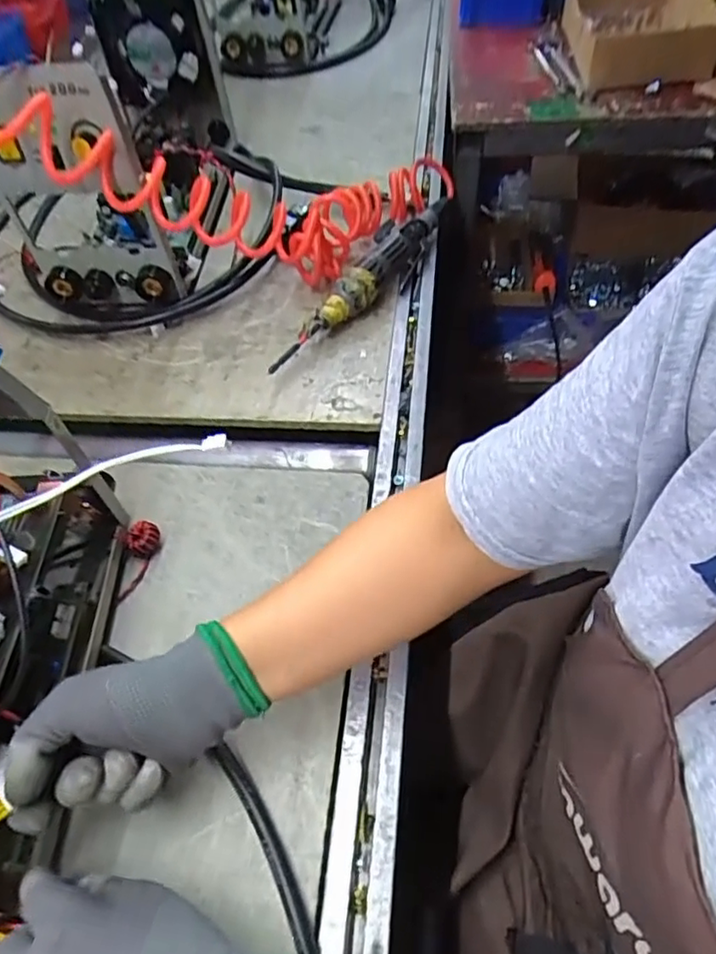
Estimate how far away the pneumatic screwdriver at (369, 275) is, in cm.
67.4
